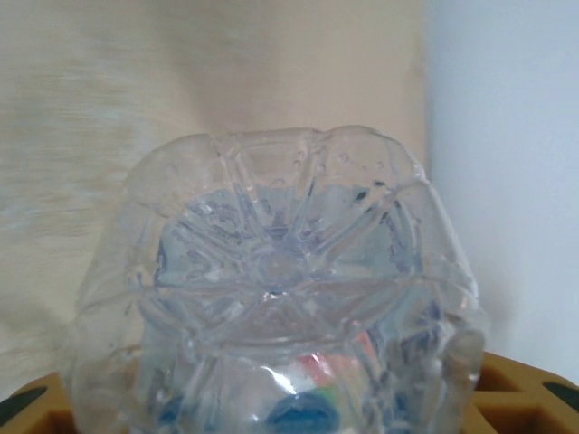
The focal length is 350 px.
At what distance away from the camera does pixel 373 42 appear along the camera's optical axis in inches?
13.52

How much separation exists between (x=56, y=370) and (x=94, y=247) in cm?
8.4

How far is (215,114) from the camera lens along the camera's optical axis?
24.4 centimetres

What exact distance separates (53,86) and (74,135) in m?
0.03

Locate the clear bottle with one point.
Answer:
(276, 289)

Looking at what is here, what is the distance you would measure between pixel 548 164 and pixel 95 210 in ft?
1.92

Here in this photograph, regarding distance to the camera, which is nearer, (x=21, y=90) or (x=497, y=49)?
(x=21, y=90)

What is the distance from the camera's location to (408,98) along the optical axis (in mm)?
429

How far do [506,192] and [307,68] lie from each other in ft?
1.52

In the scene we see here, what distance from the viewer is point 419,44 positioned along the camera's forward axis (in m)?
0.41

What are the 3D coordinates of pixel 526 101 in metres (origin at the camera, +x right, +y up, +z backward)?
(0.330, 0.155, -0.479)

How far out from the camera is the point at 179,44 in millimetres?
210

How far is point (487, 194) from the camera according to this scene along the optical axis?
61.3 centimetres

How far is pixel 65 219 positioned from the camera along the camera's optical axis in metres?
0.20

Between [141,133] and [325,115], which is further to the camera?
[325,115]

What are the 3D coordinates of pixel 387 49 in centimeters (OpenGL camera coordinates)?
(10.6, 17.2, -36.4)

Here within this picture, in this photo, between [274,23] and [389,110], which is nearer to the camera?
[274,23]

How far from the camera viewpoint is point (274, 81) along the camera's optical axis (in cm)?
27.2
